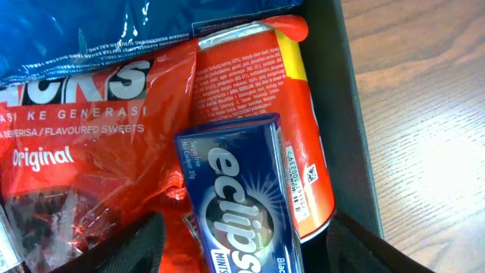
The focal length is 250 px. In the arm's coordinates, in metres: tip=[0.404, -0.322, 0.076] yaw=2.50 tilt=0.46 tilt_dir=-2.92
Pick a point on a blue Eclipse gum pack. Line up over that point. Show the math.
Blue Eclipse gum pack: at (228, 150)
Where the gripper would land: (241, 224)
Error right in the picture ≈ -0.007 m
Error up in the picture ≈ 0.030 m
Picture right, in the arm's axes = (cos(yaw), sin(yaw)) = (cos(2.50), sin(2.50)) = (-0.801, 0.598)
Picture up, in the arm's axes = (-sin(yaw), cos(yaw)) = (-0.598, -0.801)
Move = error right · picture right + error up · picture up = -0.007 · (-0.801, 0.598) + 0.030 · (-0.598, -0.801) = (-0.012, -0.028) m
Target = tip + move = (0.404, -0.322) + (-0.012, -0.028) = (0.392, -0.350) m
Distance to move = √((-0.012)² + (-0.028)²) = 0.030 m
Lined up before the move (within 0.02 m)? 0.030 ≥ 0.02, so no
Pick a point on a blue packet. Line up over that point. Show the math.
Blue packet: at (68, 37)
Where the gripper would land: (241, 224)
Error right in the picture ≈ -0.058 m
Error up in the picture ≈ 0.068 m
Picture right, in the arm's axes = (cos(yaw), sin(yaw)) = (cos(2.50), sin(2.50)) = (-0.801, 0.598)
Picture up, in the arm's axes = (-sin(yaw), cos(yaw)) = (-0.598, -0.801)
Move = error right · picture right + error up · picture up = -0.058 · (-0.801, 0.598) + 0.068 · (-0.598, -0.801) = (0.006, -0.089) m
Target = tip + move = (0.404, -0.322) + (0.006, -0.089) = (0.410, -0.411) m
Distance to move = √(0.006² + (-0.089)²) = 0.089 m
Lined up before the move (within 0.02 m)? 0.089 ≥ 0.02, so no
